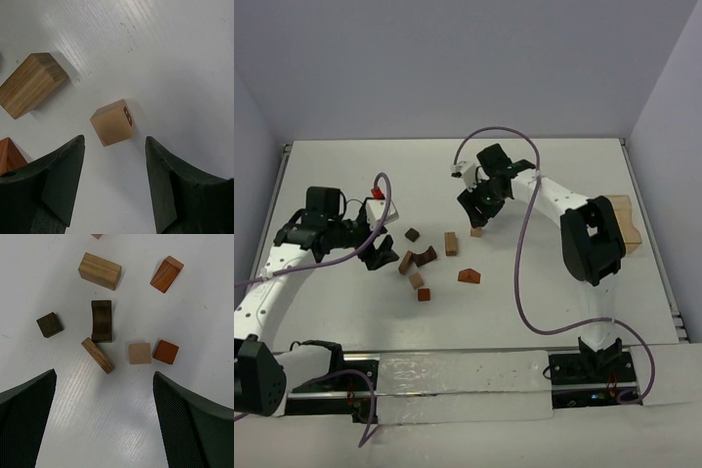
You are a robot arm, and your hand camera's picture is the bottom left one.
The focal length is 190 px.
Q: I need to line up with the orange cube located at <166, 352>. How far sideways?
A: right 8.8cm
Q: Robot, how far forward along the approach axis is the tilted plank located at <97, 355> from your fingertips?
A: 9.0cm
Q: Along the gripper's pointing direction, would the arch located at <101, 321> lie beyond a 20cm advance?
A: no
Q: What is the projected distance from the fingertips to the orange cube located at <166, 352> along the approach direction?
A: 10.5cm
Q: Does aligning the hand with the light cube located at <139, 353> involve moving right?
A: yes
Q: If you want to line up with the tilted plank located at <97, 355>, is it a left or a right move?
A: left
